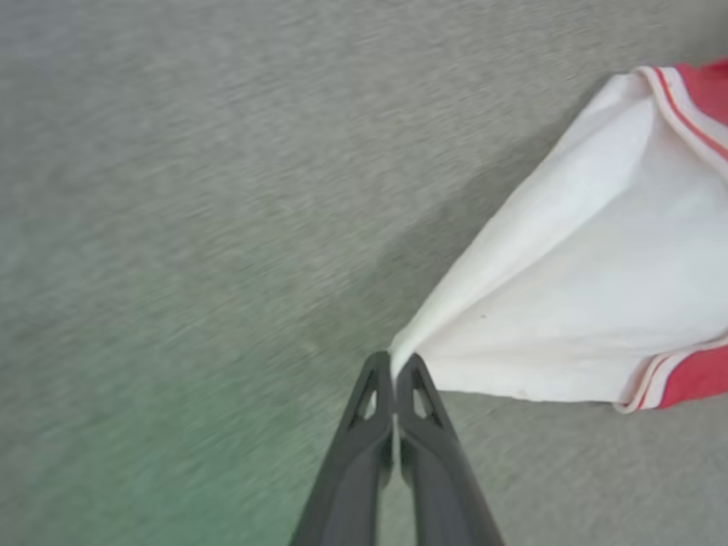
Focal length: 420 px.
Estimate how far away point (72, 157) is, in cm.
13.1
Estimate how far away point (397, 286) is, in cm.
14.6
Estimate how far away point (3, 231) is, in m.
0.123
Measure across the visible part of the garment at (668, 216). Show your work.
Actual span ≈ 14.2 cm
Edges: (668, 67), (668, 407)
Span in pixels = 407 - 67 = 340 px
